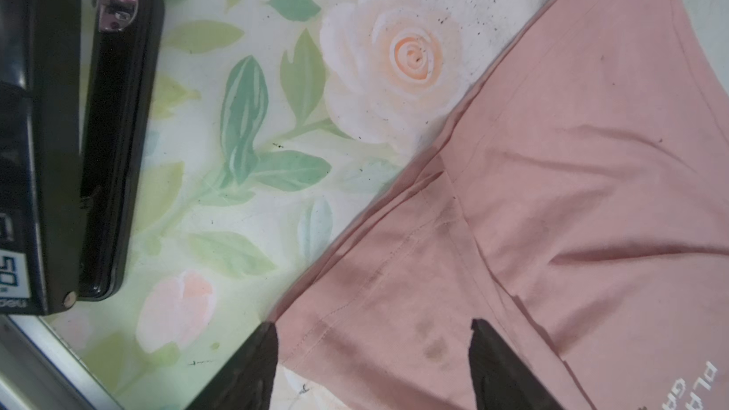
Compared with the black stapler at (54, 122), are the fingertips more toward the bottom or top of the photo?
Bottom.
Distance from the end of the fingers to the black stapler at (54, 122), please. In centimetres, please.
13.8 centimetres.
